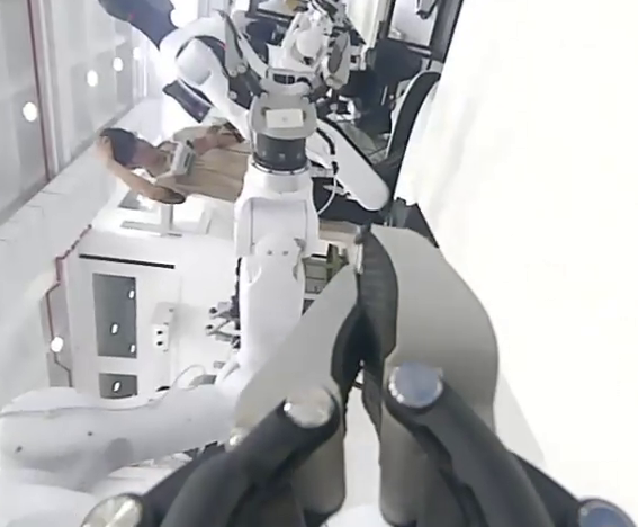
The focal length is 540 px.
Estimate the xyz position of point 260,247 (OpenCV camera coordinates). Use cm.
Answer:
(-5.7, -2.0, 60.8)

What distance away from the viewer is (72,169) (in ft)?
18.461

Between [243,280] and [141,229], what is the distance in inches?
219.25

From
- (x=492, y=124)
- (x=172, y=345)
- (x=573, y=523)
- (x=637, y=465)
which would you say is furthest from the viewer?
(x=172, y=345)

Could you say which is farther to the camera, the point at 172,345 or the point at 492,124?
the point at 172,345

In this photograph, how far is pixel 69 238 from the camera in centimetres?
568.3

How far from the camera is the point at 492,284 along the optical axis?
0.446 m

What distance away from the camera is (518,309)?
0.396m

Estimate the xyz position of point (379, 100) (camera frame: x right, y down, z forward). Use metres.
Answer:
(0.412, -0.971, 3.019)

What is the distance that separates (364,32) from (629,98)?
1545mm

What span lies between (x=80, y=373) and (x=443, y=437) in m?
6.727

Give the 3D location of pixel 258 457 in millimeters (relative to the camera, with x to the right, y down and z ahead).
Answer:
(-8, 30, 81)

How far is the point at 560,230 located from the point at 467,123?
0.243 m

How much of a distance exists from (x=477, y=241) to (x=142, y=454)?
0.492 metres

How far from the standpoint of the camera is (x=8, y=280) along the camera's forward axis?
4972 mm

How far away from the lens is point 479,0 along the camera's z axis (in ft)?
1.848

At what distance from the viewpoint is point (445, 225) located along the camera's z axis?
0.581 metres

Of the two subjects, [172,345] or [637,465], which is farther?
[172,345]

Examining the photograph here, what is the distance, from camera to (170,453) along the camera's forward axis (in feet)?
2.243

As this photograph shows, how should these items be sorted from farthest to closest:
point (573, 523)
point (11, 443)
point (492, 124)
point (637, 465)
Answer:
point (11, 443) → point (492, 124) → point (637, 465) → point (573, 523)

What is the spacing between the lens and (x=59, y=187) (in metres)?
5.381

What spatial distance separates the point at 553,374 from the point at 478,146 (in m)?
0.270
